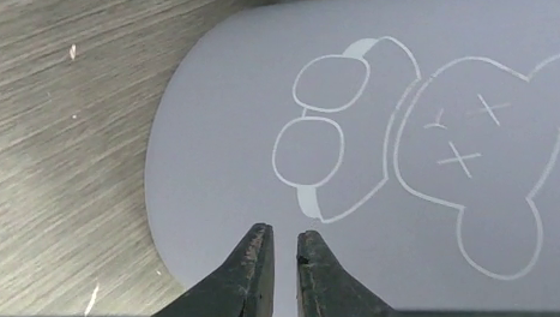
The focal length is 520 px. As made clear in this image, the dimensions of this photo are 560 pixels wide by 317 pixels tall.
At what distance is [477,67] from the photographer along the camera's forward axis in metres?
0.178

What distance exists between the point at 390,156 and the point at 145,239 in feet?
0.486

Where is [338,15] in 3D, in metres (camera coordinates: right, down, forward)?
(0.027, -0.065, 0.235)

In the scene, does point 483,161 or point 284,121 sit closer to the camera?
point 483,161

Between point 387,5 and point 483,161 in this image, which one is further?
point 387,5

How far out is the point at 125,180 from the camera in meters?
0.259

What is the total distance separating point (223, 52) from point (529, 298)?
17.3cm

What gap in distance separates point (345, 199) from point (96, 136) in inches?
4.86

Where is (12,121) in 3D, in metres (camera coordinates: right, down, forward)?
(-0.109, -0.015, 0.213)

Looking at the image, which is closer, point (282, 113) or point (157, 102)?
point (282, 113)

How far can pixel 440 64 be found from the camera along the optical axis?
18.8cm

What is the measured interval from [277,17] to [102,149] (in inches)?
4.16

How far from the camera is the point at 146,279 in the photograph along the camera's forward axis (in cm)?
28.0

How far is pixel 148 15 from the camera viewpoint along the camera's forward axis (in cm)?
25.1

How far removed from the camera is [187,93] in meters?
0.254

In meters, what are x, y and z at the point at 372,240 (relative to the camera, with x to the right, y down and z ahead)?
(0.033, 0.029, 0.181)

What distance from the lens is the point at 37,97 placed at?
0.720ft

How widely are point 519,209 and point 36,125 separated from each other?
0.190 m

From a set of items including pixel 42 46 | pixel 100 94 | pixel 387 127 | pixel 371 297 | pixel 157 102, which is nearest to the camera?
pixel 371 297

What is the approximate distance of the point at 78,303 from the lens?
25.1 cm

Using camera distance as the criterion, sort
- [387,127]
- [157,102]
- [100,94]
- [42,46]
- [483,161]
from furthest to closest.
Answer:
1. [157,102]
2. [100,94]
3. [42,46]
4. [387,127]
5. [483,161]

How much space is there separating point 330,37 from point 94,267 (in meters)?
0.157

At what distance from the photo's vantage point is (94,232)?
250 mm
